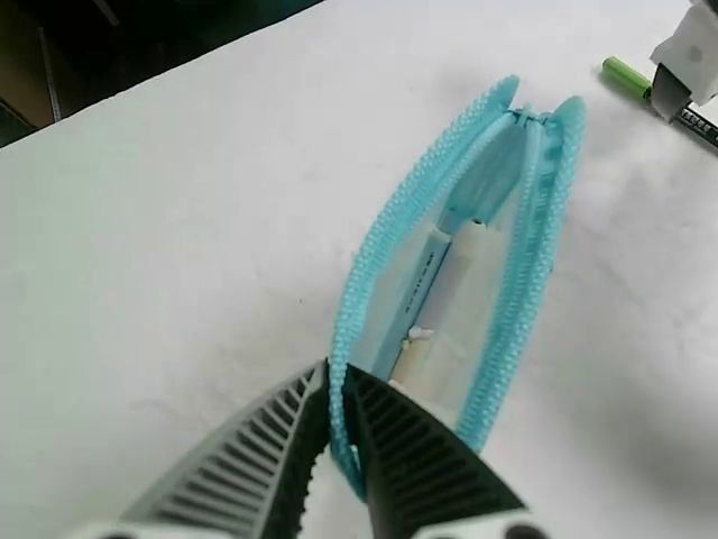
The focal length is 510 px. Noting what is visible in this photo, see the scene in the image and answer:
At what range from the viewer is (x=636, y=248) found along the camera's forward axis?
0.290m

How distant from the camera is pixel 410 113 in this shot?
0.336 metres

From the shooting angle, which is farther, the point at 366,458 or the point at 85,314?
the point at 85,314

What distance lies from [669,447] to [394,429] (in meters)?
0.222

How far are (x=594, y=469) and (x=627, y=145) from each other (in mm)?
187

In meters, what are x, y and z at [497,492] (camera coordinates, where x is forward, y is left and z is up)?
(0.084, -0.025, -0.038)

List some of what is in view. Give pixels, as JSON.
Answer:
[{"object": "pouch", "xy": [381, 240]}]

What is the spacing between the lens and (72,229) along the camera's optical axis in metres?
0.351

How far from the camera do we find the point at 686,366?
26.4cm

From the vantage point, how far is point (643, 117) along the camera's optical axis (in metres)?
0.311

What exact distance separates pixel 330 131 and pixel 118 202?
15.3 cm

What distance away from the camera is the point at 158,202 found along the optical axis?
34.7 cm

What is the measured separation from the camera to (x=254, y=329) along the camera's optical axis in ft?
1.024

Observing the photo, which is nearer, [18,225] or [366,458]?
[366,458]

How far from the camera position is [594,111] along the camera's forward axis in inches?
12.50

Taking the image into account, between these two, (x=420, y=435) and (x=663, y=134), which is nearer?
(x=420, y=435)

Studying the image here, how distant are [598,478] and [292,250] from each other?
0.208 meters

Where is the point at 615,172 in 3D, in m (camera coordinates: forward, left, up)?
(0.305, -0.159, 0.054)
